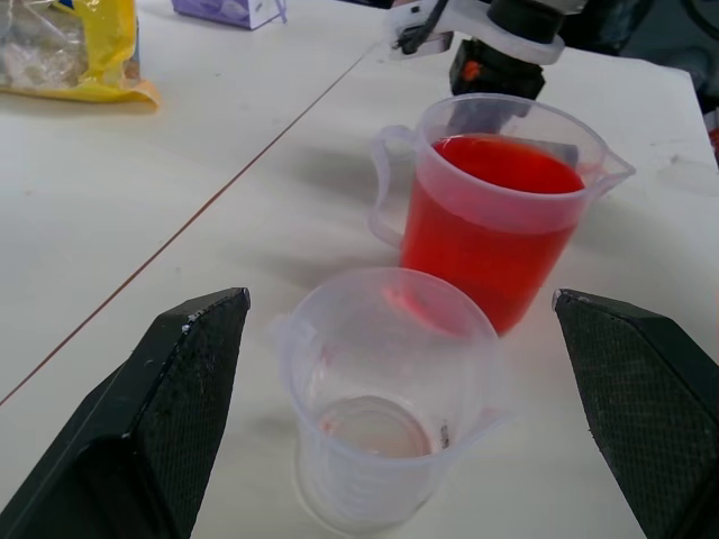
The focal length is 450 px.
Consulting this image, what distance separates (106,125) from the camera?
34.7 centimetres

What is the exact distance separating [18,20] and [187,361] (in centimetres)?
39.5

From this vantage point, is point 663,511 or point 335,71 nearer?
point 663,511

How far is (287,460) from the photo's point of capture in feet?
0.58

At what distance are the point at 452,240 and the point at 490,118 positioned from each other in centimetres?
7.8

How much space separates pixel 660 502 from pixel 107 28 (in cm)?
44.5

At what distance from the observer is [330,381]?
0.663 feet

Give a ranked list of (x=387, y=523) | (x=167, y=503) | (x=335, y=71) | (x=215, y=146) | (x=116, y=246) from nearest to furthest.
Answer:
1. (x=167, y=503)
2. (x=387, y=523)
3. (x=116, y=246)
4. (x=215, y=146)
5. (x=335, y=71)

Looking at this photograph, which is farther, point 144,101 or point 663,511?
point 144,101

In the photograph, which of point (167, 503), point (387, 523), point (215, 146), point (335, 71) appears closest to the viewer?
point (167, 503)

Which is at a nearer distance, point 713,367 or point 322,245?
point 713,367

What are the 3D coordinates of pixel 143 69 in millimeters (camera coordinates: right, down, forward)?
(-209, -197, 421)

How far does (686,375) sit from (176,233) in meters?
0.26

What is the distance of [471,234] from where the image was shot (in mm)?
184

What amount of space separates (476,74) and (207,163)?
0.20 metres

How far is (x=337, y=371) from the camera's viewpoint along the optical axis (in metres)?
0.21

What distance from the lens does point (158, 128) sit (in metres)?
0.35

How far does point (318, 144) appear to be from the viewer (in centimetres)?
35.7

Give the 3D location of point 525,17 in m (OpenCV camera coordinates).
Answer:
(0.090, -0.139, 0.238)

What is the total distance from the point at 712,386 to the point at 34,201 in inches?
13.35

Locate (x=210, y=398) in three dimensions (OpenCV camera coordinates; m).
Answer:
(-0.026, 0.022, 0.077)

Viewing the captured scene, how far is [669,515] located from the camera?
0.07m

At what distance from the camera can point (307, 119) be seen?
38.5cm
